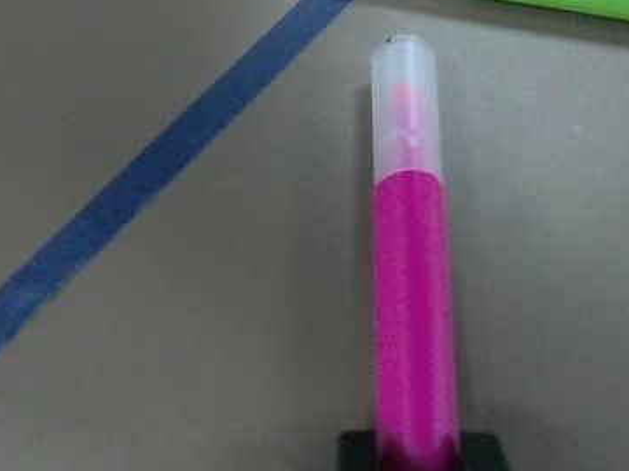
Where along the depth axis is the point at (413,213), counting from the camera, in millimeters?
168 mm.

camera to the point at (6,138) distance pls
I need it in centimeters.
18.9 cm.

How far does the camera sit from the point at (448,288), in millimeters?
166 mm.

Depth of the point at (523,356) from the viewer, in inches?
7.0 in.

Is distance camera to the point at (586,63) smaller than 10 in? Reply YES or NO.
YES.

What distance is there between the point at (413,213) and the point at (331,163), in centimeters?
3.1 cm.

